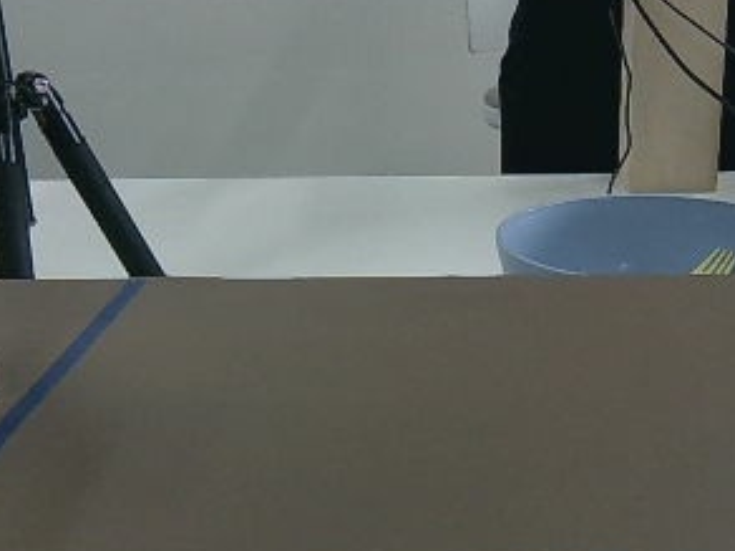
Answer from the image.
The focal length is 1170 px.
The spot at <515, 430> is zero millimetres above the table.
